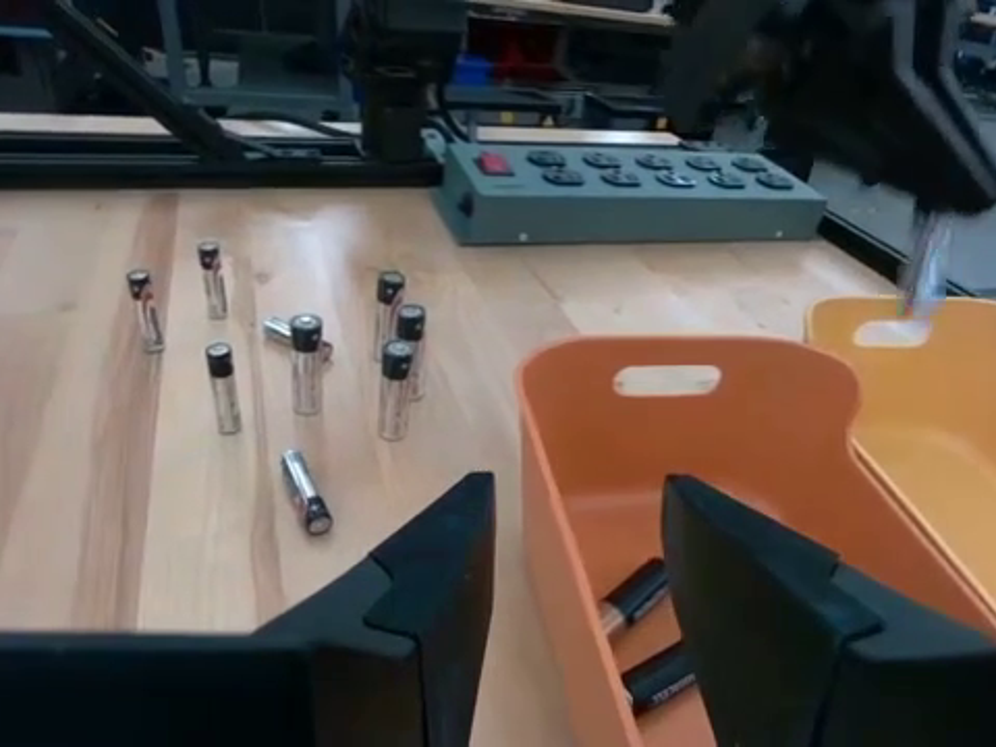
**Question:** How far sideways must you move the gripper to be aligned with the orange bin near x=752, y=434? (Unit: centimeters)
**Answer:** Right 9.0 centimeters

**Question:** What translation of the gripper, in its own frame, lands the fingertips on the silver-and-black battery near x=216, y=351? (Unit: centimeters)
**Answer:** Left 14.0 centimeters, down 3.5 centimeters and forward 17.6 centimeters

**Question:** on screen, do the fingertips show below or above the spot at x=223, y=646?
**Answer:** Above

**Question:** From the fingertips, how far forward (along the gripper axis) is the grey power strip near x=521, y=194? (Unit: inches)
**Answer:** Roughly 16.1 inches

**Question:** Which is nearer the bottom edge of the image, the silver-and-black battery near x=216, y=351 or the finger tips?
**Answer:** The finger tips

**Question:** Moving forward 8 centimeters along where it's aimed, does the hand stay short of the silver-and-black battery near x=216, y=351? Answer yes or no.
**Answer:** Yes

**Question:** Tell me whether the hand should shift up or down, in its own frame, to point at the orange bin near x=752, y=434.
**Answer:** Down

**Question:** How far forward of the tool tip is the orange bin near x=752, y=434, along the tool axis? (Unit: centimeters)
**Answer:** Roughly 16.7 centimeters

